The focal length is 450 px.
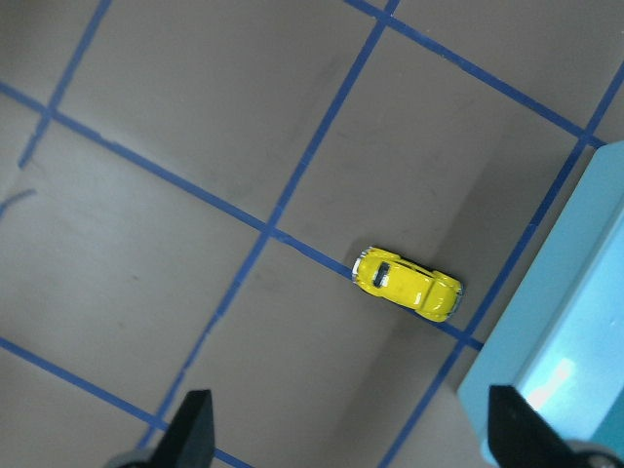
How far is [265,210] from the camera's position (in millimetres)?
463

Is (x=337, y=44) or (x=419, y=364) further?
(x=419, y=364)

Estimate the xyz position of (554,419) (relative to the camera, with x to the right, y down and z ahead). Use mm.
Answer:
(215, 166, 405)

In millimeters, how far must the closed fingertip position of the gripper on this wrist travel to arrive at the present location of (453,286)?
316

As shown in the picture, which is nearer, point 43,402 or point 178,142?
point 178,142

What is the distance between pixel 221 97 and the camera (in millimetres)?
450

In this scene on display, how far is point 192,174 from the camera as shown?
458 millimetres

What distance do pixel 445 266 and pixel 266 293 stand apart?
188 millimetres

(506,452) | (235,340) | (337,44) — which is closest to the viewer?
(506,452)

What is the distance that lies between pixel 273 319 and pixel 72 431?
252 millimetres

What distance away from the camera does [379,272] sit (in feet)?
1.444

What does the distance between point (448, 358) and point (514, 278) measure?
108 mm

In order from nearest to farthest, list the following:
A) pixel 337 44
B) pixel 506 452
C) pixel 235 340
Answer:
pixel 506 452 → pixel 337 44 → pixel 235 340

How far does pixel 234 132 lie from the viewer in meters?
0.454

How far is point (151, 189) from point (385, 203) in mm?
238

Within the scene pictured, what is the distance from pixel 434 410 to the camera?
490mm

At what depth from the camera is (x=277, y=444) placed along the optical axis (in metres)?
0.493

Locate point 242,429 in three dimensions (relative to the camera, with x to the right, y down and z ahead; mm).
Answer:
(-78, 211, 490)

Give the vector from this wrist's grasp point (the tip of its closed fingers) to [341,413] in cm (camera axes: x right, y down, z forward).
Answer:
(1.8, 13.7, 33.0)

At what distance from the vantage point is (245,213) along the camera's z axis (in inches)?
18.24

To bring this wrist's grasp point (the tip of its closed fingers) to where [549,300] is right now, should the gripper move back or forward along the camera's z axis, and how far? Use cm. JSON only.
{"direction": "forward", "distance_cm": 24.2}

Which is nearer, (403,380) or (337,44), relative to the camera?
(337,44)

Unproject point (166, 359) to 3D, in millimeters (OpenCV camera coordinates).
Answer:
(-156, 133, 480)

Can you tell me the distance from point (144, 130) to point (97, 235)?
0.389 ft

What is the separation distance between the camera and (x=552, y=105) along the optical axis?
17.87 inches

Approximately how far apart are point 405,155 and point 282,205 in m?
0.134

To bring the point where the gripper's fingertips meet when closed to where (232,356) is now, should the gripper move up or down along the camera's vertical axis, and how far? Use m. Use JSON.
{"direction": "down", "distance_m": 0.072}
